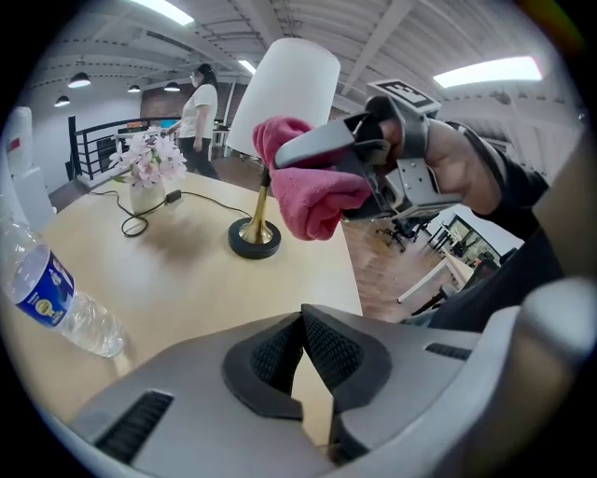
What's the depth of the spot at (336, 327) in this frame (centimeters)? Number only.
7.3
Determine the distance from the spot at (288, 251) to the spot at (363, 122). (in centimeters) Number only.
30.3
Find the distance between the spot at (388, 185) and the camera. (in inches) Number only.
4.3
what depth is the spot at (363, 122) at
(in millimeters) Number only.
100
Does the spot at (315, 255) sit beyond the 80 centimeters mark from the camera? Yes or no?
No
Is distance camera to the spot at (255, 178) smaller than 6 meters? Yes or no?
Yes
